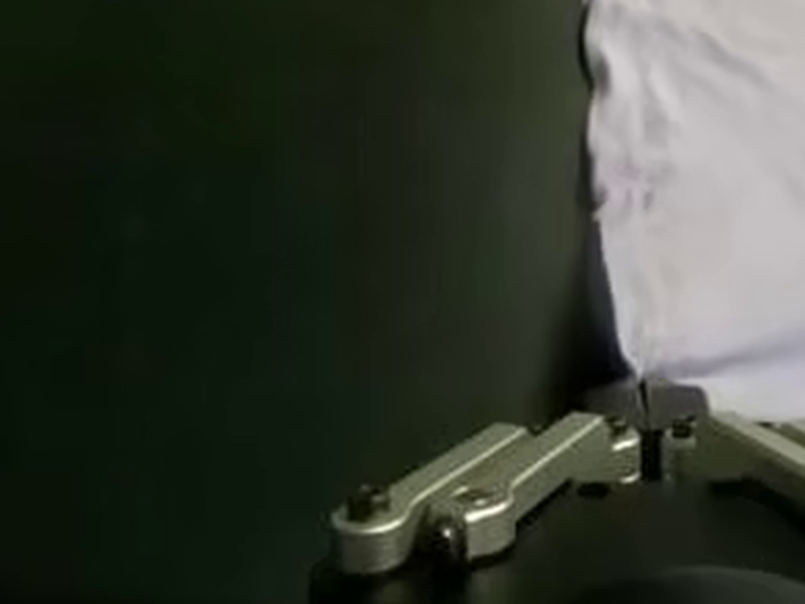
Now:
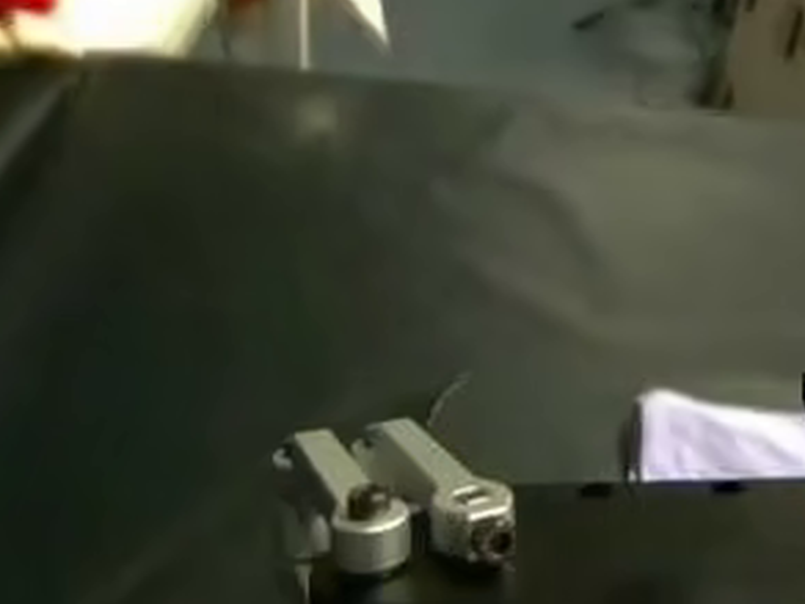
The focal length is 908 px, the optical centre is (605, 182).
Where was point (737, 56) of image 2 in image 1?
out of view
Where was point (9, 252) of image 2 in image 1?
out of view
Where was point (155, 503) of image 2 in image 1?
out of view
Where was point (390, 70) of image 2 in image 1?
out of view
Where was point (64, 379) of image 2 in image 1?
out of view
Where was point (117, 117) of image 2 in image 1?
out of view
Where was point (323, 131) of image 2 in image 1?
out of view
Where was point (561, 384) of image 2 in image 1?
out of view
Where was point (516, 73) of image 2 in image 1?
out of view
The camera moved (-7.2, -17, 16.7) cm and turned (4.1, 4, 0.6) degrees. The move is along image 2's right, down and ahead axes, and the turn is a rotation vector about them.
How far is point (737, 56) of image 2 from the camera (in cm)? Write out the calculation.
Match in image 1: out of view, so can't triangulate
Estimated depth ≈ 196.1 cm
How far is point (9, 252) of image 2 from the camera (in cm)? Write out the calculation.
Match in image 1: out of view, so can't triangulate
Estimated depth ≈ 34.4 cm
